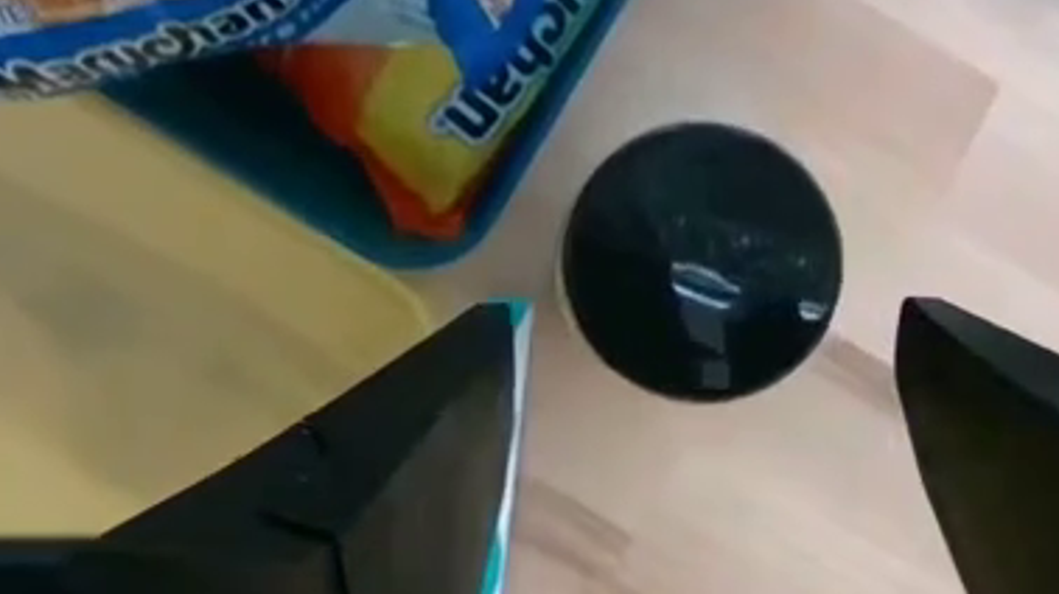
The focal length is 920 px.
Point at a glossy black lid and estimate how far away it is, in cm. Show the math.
Pixel: (704, 247)
Edge pixels: (578, 200), (826, 324)
Size in the image = sqrt((826 - 578)**2 + (324 - 200)**2) = 277 px
Actual size ~ 4.4 cm
Distance from the camera = focal length * actual size / size in the image = 920 * 4.4 / 277 = 14.6 cm
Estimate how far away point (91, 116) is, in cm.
24.3
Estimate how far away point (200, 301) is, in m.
0.24
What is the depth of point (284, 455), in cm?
6.9
